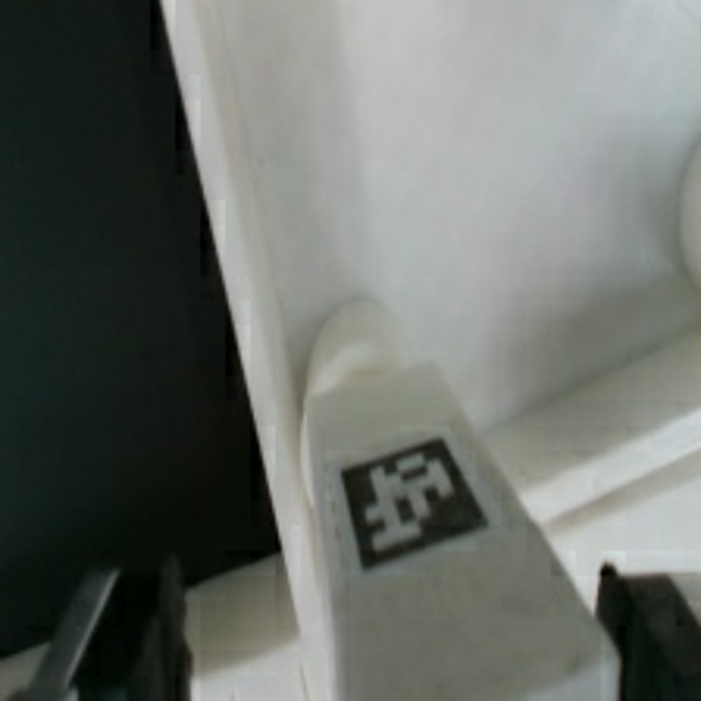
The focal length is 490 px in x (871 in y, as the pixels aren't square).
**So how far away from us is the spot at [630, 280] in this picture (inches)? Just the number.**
5.9

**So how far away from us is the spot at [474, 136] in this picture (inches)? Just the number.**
5.6

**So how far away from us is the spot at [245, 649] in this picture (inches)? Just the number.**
5.5

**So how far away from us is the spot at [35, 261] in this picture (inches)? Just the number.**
5.6

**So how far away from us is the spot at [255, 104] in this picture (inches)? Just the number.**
5.4

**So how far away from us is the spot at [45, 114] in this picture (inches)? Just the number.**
5.4

